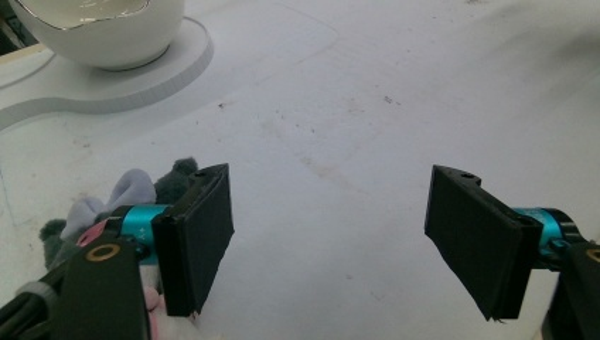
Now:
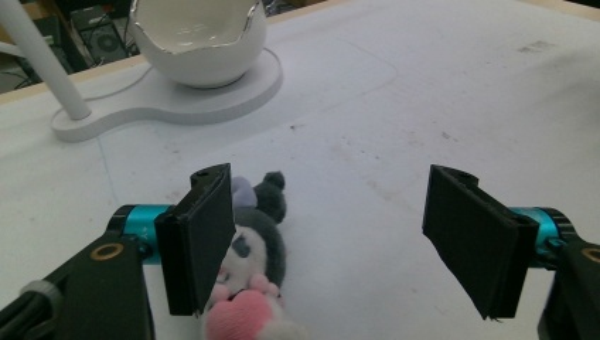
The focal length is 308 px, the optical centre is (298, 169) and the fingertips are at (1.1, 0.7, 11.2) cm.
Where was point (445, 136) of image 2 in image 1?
[387, 101]
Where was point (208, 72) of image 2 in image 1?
[120, 50]
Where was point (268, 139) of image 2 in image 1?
[193, 121]
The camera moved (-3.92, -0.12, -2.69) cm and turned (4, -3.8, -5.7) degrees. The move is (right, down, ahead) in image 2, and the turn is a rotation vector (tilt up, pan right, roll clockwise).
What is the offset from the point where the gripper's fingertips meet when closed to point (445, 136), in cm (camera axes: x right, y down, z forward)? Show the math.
Same point in image 1: (387, 101)
Lens distortion: small
Without the rotation = (387, 101) rotated by (-4, 3.8, 5.7) degrees = (414, 132)
Shift in x = 414 − 445 = -31 px
Pixels from centre = 414 − 298 = 116 px
Depth = (focal length × move right − pixels from centre × move ahead) ÷ shift = (308 × (-3.92) − 116 × (-2.69)) ÷ (-31) = (-1207.36 − (-312.04)) ÷ (-31) = -895.32 ÷ (-31) = 28.9 cm
Right of the camera = (x − centre x) × depth ÷ focal length = (445 − 298) × 28.9 ÷ 308 = 13.8 cm
Down from the camera = (y − centre y) × depth ÷ focal length = (136 − 169) × 28.9 ÷ 308 = -3.1 cm
Offset = (right, down, depth) − fingertips = (13.8, -3.1, 28.9) − (1.1, 0.7, 11.2) = (12.7, -3.8, 17.7) cm
Between the fingers? no
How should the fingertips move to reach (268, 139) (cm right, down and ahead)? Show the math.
Same point in image 1: (193, 121)
Lens distortion: small
Without the rotation = (193, 121) rotated by (-4, 3.8, 5.7) degrees = (220, 135)
Shift in x = 220 − 268 = -48 px
Pixels from centre = 220 − 298 = -78 px
Depth = (focal length × move right − pixels from centre × move ahead) ÷ shift = (308 × (-3.92) − (-78) × (-2.69)) ÷ (-48) = (-1207.36 − 209.82) ÷ (-48) = -1417.18 ÷ (-48) = 29.5 cm
Right of the camera = (x − centre x) × depth ÷ focal length = (268 − 298) × 29.5 ÷ 308 = -2.9 cm
Down from the camera = (y − centre y) × depth ÷ focal length = (139 − 169) × 29.5 ÷ 308 = -2.9 cm
Offset = (right, down, depth) − fingertips = (-2.9, -2.9, 29.5) − (1.1, 0.7, 11.2) = (-4.0, -3.6, 18.3) cm
Between the fingers? no
